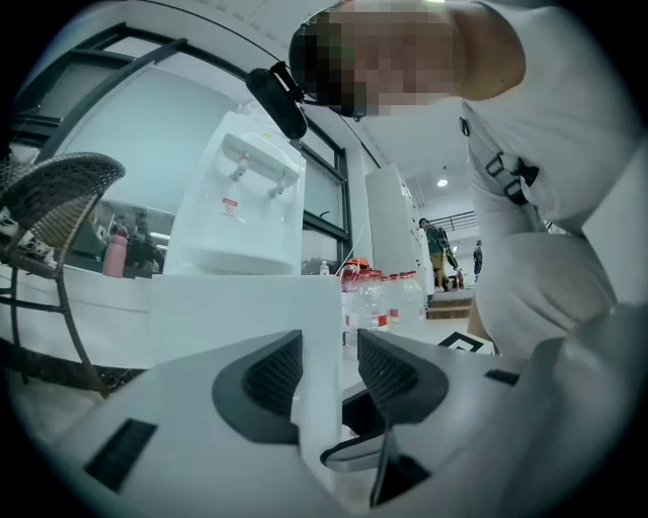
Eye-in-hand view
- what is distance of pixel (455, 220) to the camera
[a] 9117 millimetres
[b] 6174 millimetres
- b
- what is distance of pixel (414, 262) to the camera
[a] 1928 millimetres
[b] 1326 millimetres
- b
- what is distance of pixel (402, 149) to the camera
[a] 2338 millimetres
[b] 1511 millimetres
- a
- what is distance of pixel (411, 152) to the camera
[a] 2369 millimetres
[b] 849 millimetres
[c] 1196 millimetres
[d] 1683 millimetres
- a
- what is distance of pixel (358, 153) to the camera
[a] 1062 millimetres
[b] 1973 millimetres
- b
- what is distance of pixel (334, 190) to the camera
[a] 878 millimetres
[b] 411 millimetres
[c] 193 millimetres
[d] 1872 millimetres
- d
